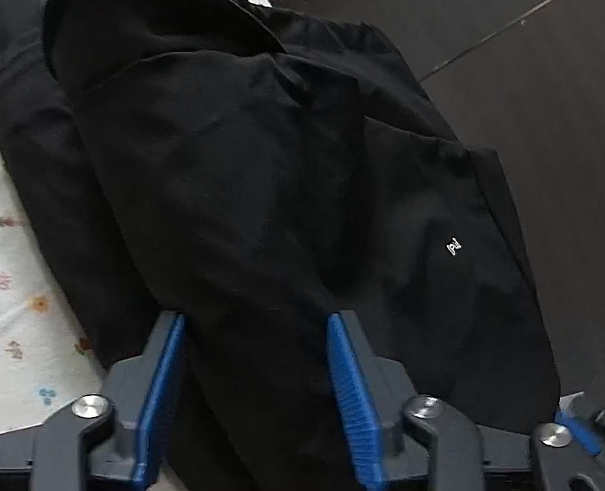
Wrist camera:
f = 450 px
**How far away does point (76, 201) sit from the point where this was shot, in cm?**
around 13.7 cm

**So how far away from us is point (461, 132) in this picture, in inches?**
around 41.3 in

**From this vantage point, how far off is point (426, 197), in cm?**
around 22.8 cm

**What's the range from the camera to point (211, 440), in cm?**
around 14.6 cm

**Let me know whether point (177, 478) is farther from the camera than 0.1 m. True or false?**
true

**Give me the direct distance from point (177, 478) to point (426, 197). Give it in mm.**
around 181 mm

